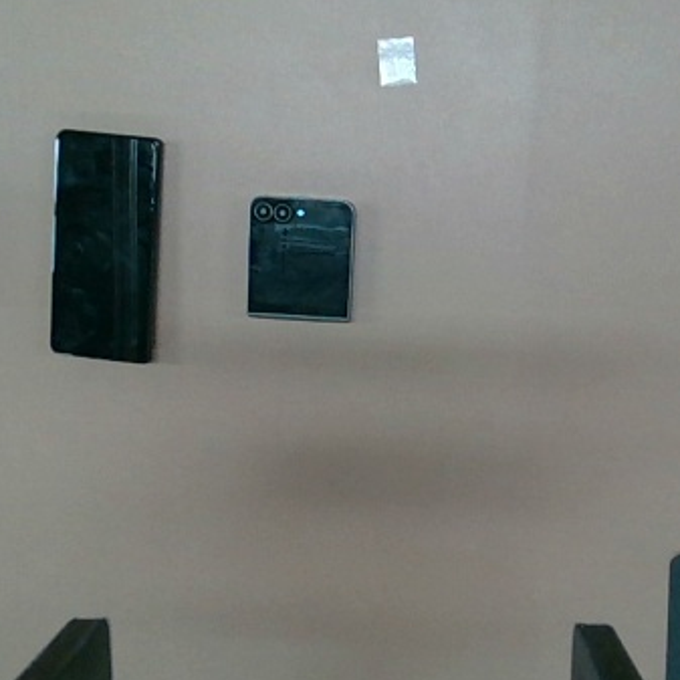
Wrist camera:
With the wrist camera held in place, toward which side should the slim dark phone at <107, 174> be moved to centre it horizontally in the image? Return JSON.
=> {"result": "right"}
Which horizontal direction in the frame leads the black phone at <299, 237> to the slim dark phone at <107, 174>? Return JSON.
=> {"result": "left"}
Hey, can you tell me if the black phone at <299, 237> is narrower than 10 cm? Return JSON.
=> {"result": true}
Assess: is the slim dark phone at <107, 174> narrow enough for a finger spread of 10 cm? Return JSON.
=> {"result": true}
